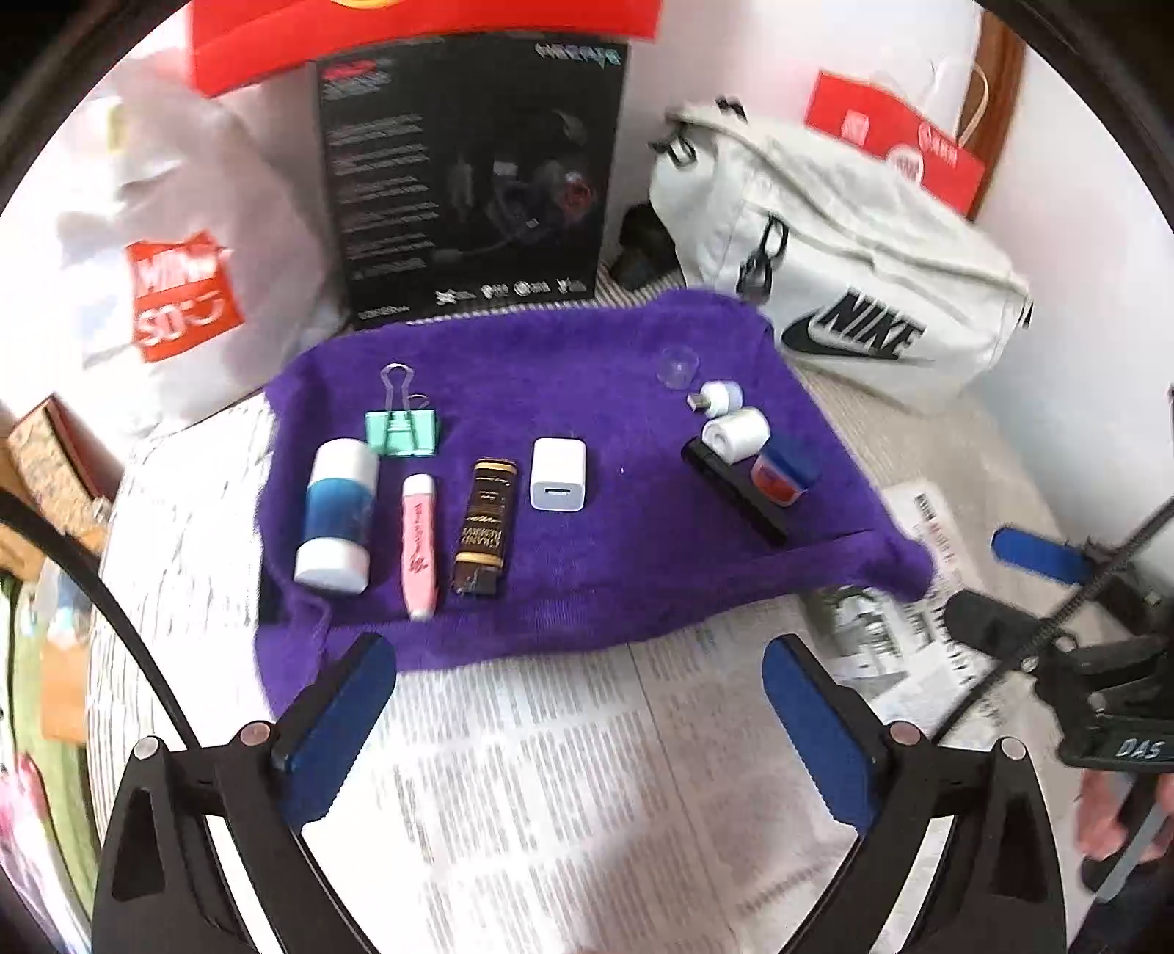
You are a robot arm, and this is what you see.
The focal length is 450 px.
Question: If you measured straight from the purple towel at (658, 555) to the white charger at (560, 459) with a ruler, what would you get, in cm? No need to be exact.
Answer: around 7 cm

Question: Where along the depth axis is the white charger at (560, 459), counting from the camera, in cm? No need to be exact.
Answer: around 23 cm

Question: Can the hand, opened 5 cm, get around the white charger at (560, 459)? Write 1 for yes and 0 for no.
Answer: 1

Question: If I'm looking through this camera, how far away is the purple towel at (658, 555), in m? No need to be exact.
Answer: around 0.23 m

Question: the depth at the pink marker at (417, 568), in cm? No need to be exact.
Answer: around 20 cm

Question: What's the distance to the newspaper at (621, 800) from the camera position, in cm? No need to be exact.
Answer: around 17 cm

